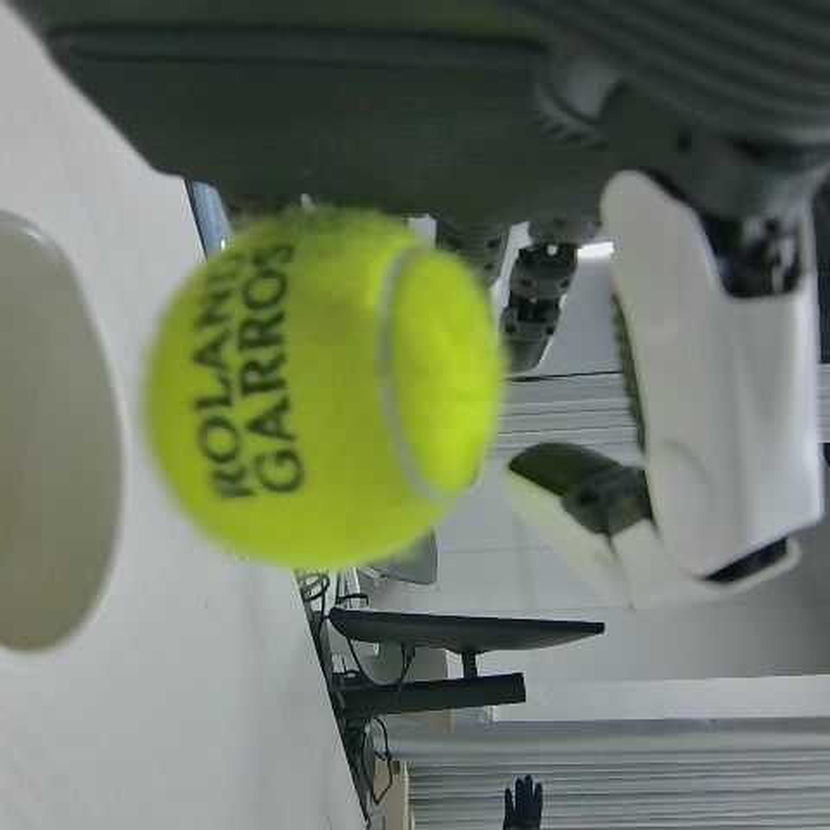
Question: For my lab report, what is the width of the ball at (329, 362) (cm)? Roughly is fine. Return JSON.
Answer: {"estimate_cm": 5}

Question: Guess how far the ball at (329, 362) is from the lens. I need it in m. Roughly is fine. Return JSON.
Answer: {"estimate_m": 0.10}

